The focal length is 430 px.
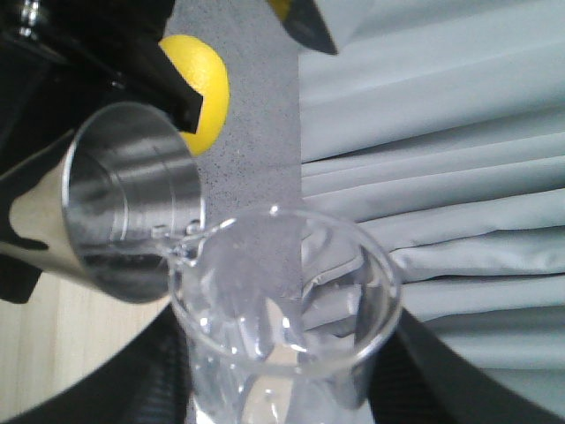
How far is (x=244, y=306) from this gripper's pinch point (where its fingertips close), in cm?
1.2

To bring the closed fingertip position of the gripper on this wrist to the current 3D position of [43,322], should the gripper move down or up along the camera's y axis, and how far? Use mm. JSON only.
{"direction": "down", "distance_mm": 29}

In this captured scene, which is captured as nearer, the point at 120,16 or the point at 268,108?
the point at 120,16

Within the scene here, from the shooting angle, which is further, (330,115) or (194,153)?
(330,115)

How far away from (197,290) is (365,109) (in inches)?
22.73

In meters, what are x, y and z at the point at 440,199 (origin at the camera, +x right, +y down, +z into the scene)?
(0.203, -0.004, 0.571)

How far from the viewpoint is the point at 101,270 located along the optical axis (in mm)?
104

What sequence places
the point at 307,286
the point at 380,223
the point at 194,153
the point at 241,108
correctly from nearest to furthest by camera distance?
the point at 307,286 → the point at 194,153 → the point at 241,108 → the point at 380,223

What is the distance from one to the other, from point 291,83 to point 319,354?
1.911ft

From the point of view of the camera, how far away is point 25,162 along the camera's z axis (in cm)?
10.3

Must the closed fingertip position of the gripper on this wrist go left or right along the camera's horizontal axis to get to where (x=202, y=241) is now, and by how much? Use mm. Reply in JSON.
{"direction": "left", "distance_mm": 21}

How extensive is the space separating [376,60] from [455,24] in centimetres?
12.3

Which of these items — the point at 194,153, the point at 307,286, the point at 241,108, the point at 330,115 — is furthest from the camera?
the point at 330,115

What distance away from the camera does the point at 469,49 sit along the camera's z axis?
63.2cm

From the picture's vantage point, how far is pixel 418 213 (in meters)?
0.581

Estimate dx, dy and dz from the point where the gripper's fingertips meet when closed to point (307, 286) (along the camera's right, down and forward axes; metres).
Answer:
(0.006, -0.007, 0.012)

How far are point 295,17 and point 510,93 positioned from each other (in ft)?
1.755

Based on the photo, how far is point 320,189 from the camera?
0.641m

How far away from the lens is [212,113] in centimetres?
28.1

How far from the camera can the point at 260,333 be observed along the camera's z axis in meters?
0.123

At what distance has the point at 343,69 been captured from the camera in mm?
689

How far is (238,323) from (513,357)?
18.88 inches

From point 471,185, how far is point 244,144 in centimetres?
29.1

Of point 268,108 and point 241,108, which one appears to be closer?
point 241,108

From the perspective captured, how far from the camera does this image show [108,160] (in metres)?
0.113

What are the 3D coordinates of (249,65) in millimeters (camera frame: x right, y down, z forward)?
(-44, -167, 531)

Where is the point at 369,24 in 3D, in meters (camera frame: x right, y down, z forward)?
(0.131, -0.279, 0.682)
